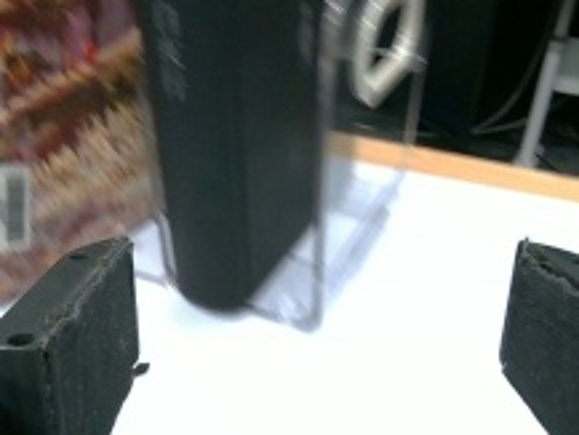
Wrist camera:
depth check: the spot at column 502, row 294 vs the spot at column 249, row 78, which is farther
the spot at column 502, row 294

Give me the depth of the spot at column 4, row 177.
26.1 centimeters

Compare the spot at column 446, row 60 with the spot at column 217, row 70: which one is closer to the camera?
the spot at column 217, row 70

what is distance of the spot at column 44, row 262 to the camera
28.5 centimeters

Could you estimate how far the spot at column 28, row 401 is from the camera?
6.8 centimeters

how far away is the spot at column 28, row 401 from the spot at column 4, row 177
22.1 centimeters

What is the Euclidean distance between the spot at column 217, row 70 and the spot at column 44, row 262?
14.3 centimeters

